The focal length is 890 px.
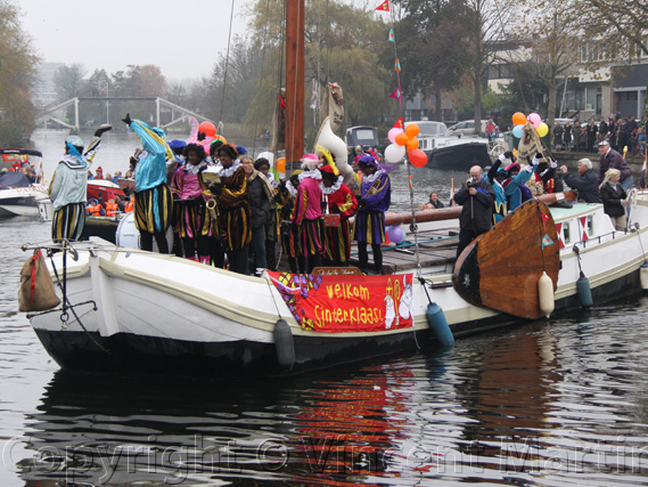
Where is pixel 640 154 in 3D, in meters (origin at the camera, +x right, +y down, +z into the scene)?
(12.58, -3.53, 35.21)

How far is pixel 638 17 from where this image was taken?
1232 inches

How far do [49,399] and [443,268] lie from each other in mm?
5648

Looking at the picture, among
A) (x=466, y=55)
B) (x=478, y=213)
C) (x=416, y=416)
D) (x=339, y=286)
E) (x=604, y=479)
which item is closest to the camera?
(x=604, y=479)

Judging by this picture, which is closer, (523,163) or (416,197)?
(523,163)

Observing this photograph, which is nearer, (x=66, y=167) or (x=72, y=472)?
(x=72, y=472)

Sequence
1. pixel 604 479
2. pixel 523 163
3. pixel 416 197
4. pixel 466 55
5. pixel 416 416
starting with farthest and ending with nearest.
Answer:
1. pixel 466 55
2. pixel 416 197
3. pixel 523 163
4. pixel 416 416
5. pixel 604 479

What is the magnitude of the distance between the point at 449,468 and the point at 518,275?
5.65m

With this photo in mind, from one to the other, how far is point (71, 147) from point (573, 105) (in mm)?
58243

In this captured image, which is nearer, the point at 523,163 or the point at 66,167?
the point at 66,167

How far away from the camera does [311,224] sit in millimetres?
10649

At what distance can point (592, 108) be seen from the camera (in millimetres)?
61925

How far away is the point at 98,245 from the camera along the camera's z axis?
29.2ft

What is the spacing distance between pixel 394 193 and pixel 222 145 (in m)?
29.5

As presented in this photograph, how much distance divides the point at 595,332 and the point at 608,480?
5794mm

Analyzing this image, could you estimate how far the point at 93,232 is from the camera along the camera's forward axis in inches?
830

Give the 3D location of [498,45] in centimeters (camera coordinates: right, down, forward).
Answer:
(1134, -1289, 5768)

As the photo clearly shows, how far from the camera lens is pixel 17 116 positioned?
215 feet

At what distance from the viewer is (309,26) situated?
42.7 meters

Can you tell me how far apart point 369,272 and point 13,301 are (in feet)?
23.1

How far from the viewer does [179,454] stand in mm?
7513

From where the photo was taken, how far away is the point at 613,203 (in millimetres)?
15364

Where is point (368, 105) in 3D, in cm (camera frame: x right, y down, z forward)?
(288, -893, 5744)
